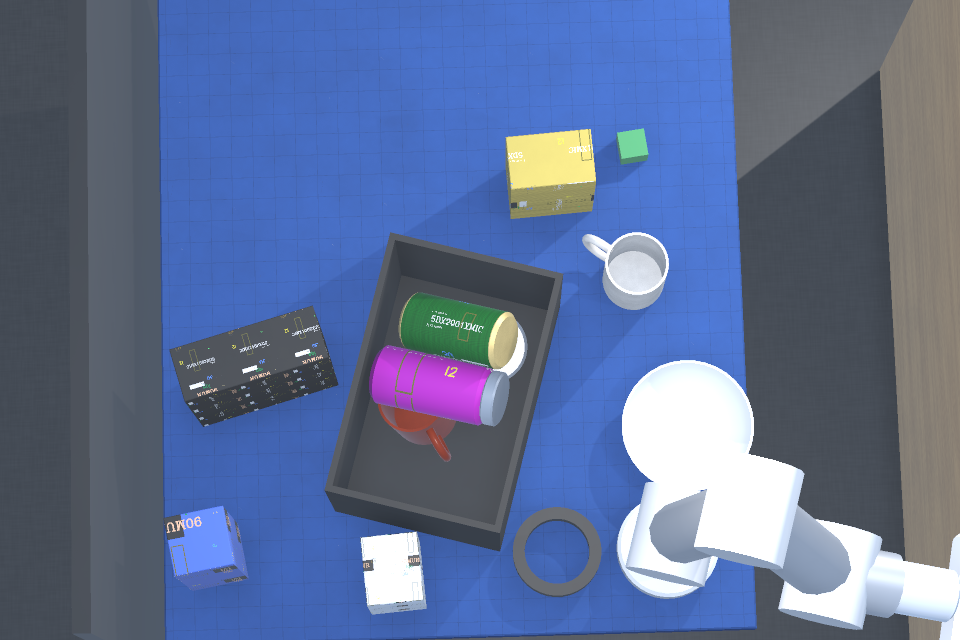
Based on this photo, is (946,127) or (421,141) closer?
(421,141)

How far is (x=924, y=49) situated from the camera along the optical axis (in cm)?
407.8

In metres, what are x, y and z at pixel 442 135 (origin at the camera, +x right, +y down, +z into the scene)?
(-0.045, -0.222, 3.657)

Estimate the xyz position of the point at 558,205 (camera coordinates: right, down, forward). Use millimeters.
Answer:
(93, -135, 3586)

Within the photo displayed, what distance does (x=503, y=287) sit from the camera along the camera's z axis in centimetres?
353.9

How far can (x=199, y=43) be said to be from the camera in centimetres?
367.9

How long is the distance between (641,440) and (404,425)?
0.280 metres

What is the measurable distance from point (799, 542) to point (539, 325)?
64.7cm

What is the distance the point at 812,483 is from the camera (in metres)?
4.441

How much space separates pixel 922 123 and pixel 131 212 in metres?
1.129

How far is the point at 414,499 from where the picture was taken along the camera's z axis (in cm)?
358.0

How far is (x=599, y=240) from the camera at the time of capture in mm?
3543

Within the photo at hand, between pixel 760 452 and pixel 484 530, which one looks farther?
pixel 760 452

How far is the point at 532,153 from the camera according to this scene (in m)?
3.478

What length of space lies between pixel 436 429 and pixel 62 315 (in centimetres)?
115.0

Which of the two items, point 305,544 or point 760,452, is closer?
point 305,544

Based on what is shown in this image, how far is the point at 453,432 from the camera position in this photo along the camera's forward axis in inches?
141.47
